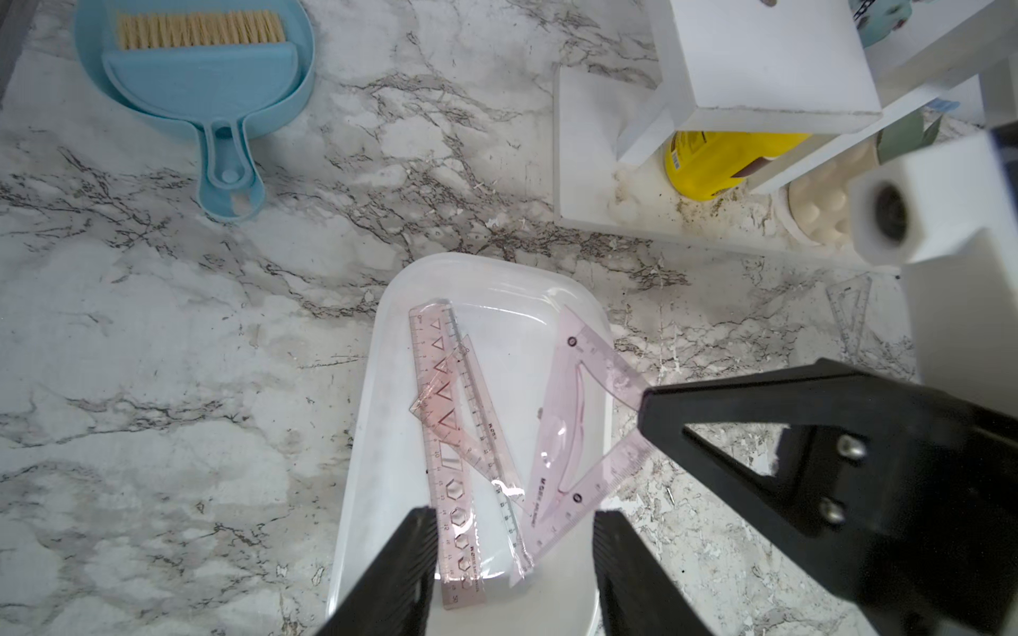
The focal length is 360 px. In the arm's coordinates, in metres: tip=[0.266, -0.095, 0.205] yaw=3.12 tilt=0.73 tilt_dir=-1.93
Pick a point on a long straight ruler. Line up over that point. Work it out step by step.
Long straight ruler: pixel (449, 436)
Where the gripper would land: (444, 448)
Gap right in the picture ≈ 0.004 m
Gap up in the picture ≈ 0.008 m
Picture right, in the arm's axes = (cos(yaw), sin(yaw)) = (cos(3.12), sin(3.12)) = (-1.000, 0.022)
Picture up, in the arm's axes = (-sin(yaw), cos(yaw)) = (-0.022, -1.000)
Move = gap right × picture right + gap up × picture up = 0.004 × (-1.000, 0.022) + 0.008 × (-0.022, -1.000) = (-0.004, -0.008) m
New position = tip + move = (0.266, -0.095) + (-0.004, -0.008) = (0.262, -0.103) m
Length of the move = √((-0.004)² + (-0.008)²) = 0.009 m
Lined up before moving (within 0.02 m)? 0.009 < 0.02, so yes
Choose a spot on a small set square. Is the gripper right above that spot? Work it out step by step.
Small set square: pixel (468, 408)
Where the gripper would land: (444, 448)
Gap right in the picture ≈ 0.018 m
Gap up in the picture ≈ 0.028 m
Picture right, in the arm's axes = (cos(yaw), sin(yaw)) = (cos(3.12), sin(3.12)) = (-1.000, 0.022)
Picture up, in the arm's axes = (-sin(yaw), cos(yaw)) = (-0.022, -1.000)
Move = gap right × picture right + gap up × picture up = 0.018 × (-1.000, 0.022) + 0.028 × (-0.022, -1.000) = (-0.019, -0.028) m
New position = tip + move = (0.266, -0.095) + (-0.019, -0.028) = (0.247, -0.123) m
Length of the move = √((-0.019)² + (-0.028)²) = 0.034 m
Lined up (within 0.02 m)? 0.034 ≥ 0.02, so no
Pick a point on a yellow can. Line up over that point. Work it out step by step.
Yellow can: pixel (716, 165)
Where the gripper would land: (444, 448)
Gap right in the picture ≈ 0.220 m
Gap up in the picture ≈ 0.222 m
Picture right, in the arm's axes = (cos(yaw), sin(yaw)) = (cos(3.12), sin(3.12)) = (-1.000, 0.022)
Picture up, in the arm's axes = (-sin(yaw), cos(yaw)) = (-0.022, -1.000)
Move = gap right × picture right + gap up × picture up = 0.220 × (-1.000, 0.022) + 0.222 × (-0.022, -1.000) = (-0.225, -0.217) m
New position = tip + move = (0.266, -0.095) + (-0.225, -0.217) = (0.041, -0.312) m
Length of the move = √((-0.225)² + (-0.217)²) = 0.313 m
Lined up before moving (within 0.02 m)? 0.313 ≥ 0.02, so no
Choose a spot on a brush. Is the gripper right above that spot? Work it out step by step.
Brush: pixel (193, 71)
Where the gripper would land: (444, 448)
Gap right in the picture ≈ -0.191 m
Gap up in the picture ≈ 0.254 m
Picture right, in the arm's axes = (cos(yaw), sin(yaw)) = (cos(3.12), sin(3.12)) = (-1.000, 0.022)
Picture up, in the arm's axes = (-sin(yaw), cos(yaw)) = (-0.022, -1.000)
Move = gap right × picture right + gap up × picture up = -0.191 × (-1.000, 0.022) + 0.254 × (-0.022, -1.000) = (0.185, -0.258) m
New position = tip + move = (0.266, -0.095) + (0.185, -0.258) = (0.451, -0.353) m
Length of the move = √(0.185² + (-0.258)²) = 0.317 m
Lined up (within 0.02 m)? 0.317 ≥ 0.02, so no
